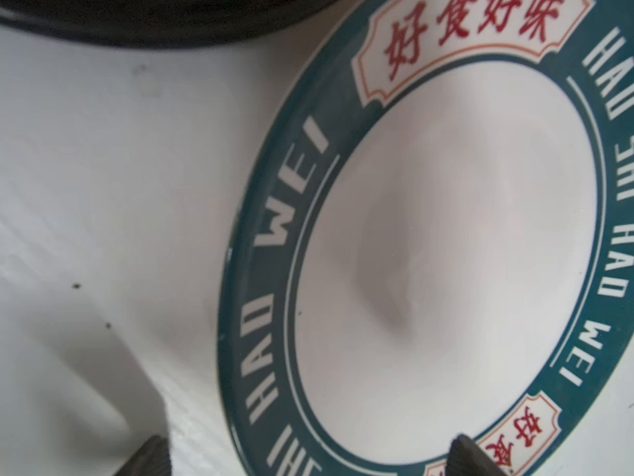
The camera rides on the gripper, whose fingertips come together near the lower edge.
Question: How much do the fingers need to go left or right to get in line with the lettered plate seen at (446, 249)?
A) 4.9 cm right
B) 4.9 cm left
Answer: A

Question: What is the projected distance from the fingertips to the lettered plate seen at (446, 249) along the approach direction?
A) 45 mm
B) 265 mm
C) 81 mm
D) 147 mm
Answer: A

